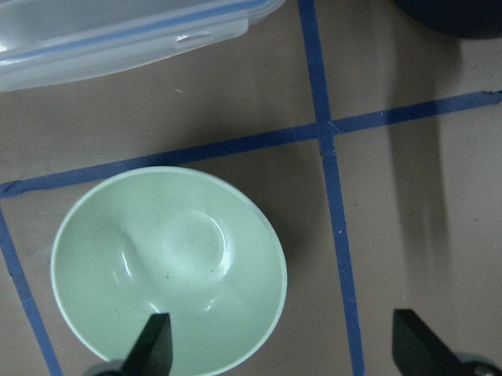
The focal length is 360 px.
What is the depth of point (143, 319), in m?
0.251
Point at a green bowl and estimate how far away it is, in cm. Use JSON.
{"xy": [161, 239], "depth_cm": 25.7}
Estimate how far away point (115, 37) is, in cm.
15.6
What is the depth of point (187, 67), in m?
0.233
